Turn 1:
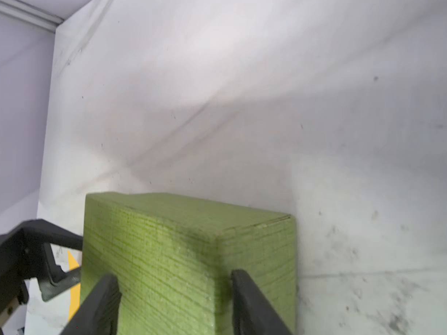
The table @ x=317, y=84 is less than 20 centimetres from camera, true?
Yes

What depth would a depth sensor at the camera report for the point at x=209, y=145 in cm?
20.2 centimetres

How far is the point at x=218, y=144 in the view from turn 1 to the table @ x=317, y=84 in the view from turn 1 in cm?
7.6 centimetres

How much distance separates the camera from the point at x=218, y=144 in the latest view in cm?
19.6 centimetres

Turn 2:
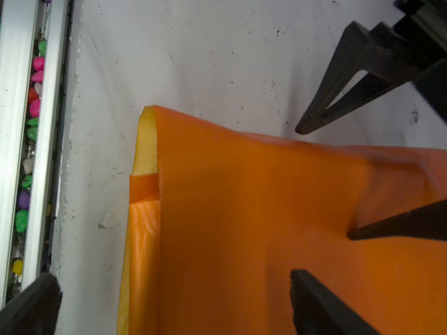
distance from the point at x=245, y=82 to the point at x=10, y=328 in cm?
22.3 centimetres

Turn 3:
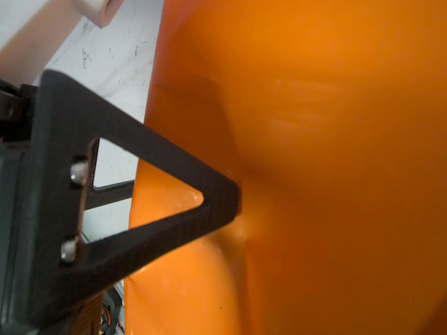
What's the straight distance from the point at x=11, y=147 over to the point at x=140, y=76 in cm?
21.4 centimetres

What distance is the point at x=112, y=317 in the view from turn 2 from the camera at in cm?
17.8 centimetres

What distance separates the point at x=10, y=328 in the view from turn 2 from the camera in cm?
6.2 centimetres

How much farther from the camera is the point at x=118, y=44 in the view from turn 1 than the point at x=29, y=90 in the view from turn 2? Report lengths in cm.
15.1 centimetres

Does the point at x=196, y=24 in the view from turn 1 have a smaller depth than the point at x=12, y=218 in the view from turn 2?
No

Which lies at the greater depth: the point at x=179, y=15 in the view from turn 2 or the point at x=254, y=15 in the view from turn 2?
The point at x=254, y=15 in the view from turn 2

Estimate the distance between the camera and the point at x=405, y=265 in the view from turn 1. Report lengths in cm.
13.5 centimetres

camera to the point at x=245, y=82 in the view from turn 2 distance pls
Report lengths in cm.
23.4 centimetres

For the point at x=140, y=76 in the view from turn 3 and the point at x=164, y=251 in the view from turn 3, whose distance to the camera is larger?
The point at x=140, y=76 in the view from turn 3

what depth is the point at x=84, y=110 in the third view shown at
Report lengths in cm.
6.1 centimetres

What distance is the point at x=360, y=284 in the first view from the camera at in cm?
14.5 centimetres

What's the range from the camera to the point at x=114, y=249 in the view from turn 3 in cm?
7.7 centimetres

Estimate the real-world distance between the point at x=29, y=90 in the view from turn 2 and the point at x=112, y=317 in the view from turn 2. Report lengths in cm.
16.7 centimetres

